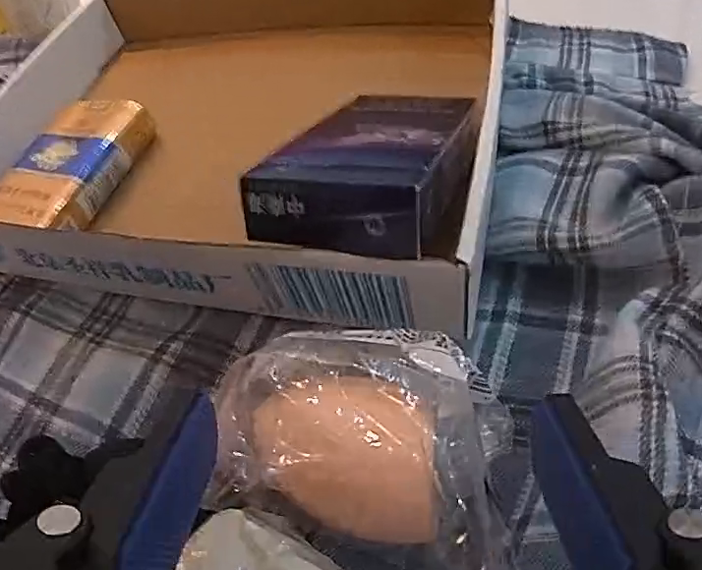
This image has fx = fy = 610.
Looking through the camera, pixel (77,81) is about 308 mm away.
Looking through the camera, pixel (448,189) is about 165 mm away.
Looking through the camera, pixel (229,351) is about 196 mm away.
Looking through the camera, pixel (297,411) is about 128 mm away.
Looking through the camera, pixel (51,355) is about 208 mm away.
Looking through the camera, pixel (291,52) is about 294 mm away.
